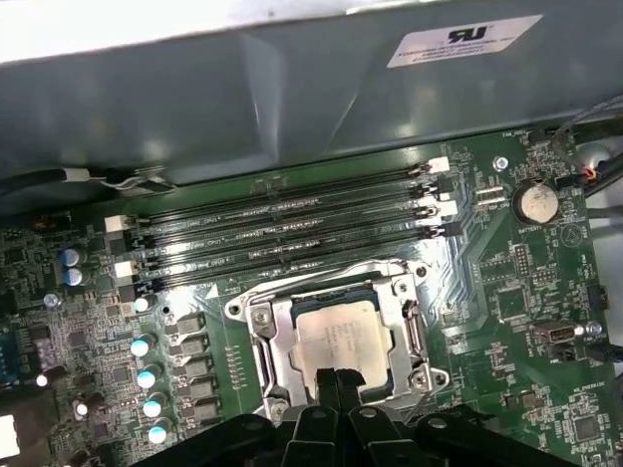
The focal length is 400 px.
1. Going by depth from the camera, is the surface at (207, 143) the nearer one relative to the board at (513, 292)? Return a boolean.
true
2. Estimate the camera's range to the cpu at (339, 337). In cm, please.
The cpu at (339, 337) sits about 18.7 centimeters away.
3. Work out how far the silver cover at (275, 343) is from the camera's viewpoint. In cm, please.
About 18.6 centimeters.
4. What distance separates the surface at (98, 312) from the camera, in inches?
Its depth is about 7.3 inches.
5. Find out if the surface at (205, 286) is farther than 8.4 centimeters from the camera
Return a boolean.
true
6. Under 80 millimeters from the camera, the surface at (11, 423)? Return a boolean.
false
